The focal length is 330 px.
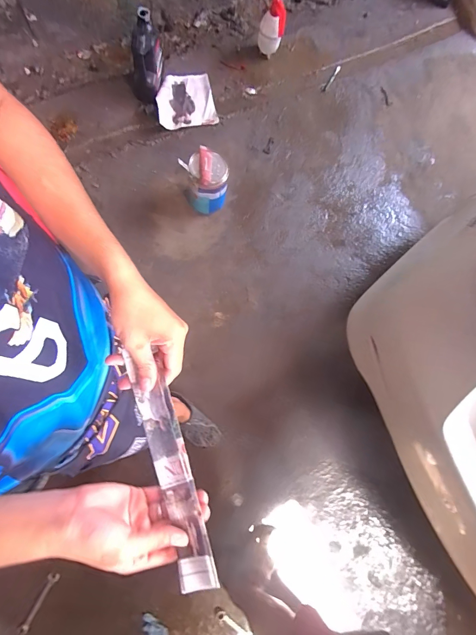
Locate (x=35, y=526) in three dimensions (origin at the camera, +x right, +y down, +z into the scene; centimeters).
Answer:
(-19.3, 19.9, 31.8)

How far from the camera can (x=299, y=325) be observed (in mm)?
1398

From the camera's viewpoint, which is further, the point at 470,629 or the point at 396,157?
the point at 396,157

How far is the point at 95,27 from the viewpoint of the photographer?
58.66 inches

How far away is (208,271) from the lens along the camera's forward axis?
143.4 centimetres

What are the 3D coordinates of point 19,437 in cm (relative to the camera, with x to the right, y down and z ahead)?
(-22.9, 12.6, 35.0)

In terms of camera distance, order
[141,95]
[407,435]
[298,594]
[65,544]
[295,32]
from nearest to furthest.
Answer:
[65,544] < [407,435] < [298,594] < [141,95] < [295,32]

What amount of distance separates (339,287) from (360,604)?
121.3 cm

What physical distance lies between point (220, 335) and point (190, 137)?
917 millimetres

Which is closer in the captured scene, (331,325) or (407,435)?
(407,435)

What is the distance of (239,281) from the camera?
1440mm

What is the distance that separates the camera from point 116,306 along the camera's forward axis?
35.4 centimetres

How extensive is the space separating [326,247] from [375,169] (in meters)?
0.451

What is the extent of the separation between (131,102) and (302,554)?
2010mm

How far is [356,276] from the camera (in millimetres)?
1482

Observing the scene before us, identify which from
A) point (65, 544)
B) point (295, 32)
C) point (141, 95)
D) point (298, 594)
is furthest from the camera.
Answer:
point (295, 32)

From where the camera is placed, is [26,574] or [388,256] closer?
[26,574]

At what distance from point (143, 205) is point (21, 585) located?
1444 mm

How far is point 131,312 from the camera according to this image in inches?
14.03

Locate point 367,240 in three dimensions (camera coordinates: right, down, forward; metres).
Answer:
(0.590, -0.351, 1.523)

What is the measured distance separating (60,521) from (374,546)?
1366mm

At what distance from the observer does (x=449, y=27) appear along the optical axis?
172.4 cm

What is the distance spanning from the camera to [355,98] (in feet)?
5.227
